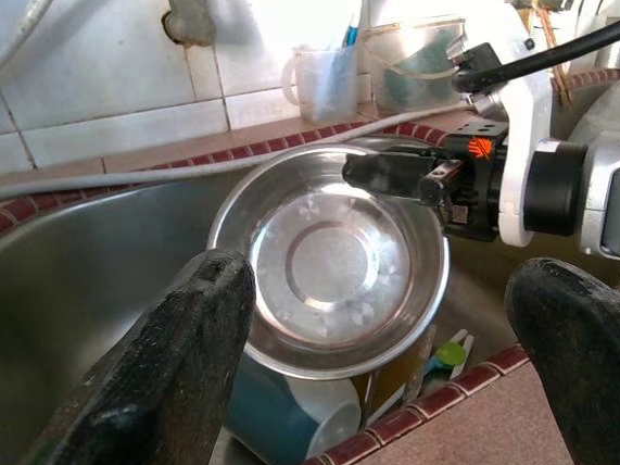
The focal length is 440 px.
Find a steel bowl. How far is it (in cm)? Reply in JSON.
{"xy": [351, 263], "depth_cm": 28.7}
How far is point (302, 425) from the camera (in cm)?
28.2
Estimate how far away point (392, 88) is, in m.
0.475
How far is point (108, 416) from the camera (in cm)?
5.4
